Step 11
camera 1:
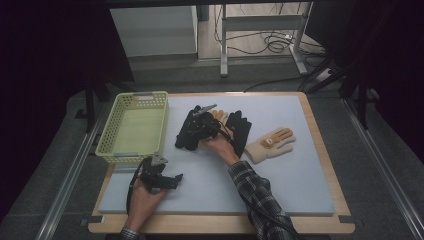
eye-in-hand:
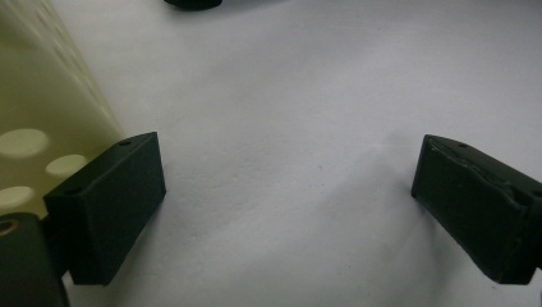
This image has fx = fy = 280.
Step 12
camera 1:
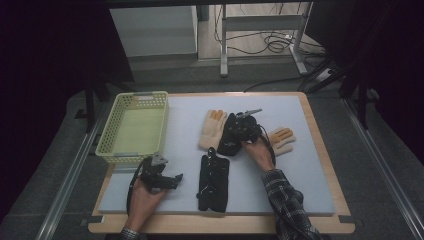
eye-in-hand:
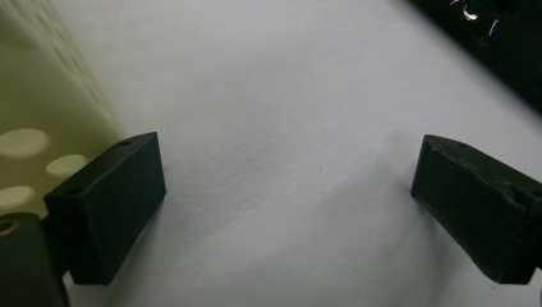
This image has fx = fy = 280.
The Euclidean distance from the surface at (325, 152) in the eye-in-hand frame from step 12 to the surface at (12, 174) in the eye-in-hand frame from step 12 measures 9.2 centimetres.
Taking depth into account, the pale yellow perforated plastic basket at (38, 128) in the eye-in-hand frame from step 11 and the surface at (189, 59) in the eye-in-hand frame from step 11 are 7.2 centimetres apart.
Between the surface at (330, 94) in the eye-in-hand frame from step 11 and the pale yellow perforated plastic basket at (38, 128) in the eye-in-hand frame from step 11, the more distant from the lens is the surface at (330, 94) in the eye-in-hand frame from step 11.
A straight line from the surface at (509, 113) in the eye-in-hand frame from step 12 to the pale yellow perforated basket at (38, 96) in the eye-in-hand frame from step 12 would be 16.0 centimetres long.
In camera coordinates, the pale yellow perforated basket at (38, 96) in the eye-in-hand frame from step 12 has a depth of 5.7 centimetres.
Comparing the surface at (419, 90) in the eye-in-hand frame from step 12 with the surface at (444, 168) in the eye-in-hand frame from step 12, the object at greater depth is the surface at (419, 90) in the eye-in-hand frame from step 12.
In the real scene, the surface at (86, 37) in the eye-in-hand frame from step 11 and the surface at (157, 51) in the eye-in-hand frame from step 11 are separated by 3.5 centimetres, point to point.
